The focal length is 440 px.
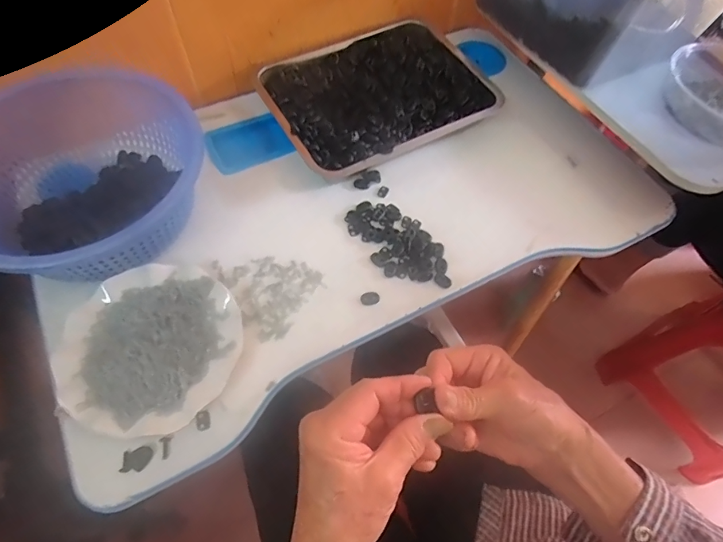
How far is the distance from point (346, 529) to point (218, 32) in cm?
61.9

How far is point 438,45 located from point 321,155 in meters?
0.272

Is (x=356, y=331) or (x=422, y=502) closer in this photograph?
(x=356, y=331)

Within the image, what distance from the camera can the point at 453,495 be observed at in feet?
2.649

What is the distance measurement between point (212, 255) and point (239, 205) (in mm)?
83

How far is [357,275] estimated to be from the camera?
534mm

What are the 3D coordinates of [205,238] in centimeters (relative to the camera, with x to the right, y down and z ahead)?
(-19.6, -4.1, 55.1)

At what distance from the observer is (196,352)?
0.458 m

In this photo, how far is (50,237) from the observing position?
50.7 centimetres

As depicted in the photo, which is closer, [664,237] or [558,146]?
[558,146]

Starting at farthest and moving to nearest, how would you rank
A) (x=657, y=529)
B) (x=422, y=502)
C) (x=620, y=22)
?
(x=422, y=502)
(x=620, y=22)
(x=657, y=529)

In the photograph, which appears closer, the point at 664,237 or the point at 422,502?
the point at 422,502

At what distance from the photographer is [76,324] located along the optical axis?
475 mm

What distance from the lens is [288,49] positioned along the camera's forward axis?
2.162 ft

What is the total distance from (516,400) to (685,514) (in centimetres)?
15.9

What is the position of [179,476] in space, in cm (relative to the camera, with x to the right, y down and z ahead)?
(-17.5, 19.8, 42.4)

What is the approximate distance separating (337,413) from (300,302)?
25.0 centimetres

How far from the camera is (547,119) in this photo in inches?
27.20

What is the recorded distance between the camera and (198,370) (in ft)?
1.477

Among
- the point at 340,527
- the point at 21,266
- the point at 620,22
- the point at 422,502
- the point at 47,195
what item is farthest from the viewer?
the point at 422,502

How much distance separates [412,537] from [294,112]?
712mm

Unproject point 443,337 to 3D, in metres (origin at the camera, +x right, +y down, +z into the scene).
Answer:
(0.215, 0.176, 1.158)

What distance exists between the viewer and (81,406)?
0.426 metres
